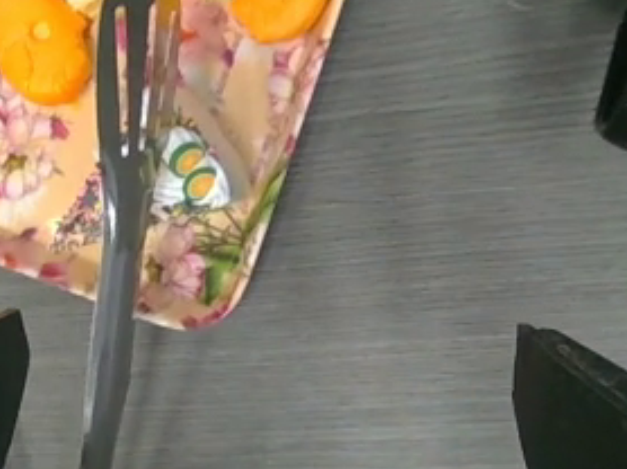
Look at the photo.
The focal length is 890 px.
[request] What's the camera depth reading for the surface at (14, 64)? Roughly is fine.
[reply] I'd say 31 centimetres.
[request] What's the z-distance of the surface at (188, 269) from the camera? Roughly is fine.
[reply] 33 centimetres.
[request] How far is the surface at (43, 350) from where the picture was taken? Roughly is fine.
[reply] About 34 centimetres.
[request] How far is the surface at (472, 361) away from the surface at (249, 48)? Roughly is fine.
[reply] Around 14 centimetres, point to point.
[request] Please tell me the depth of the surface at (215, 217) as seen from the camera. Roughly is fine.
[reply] Maybe 33 centimetres.
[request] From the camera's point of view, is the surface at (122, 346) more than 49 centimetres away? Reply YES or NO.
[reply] NO.
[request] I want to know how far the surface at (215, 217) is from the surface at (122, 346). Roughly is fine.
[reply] They're about 6 centimetres apart.
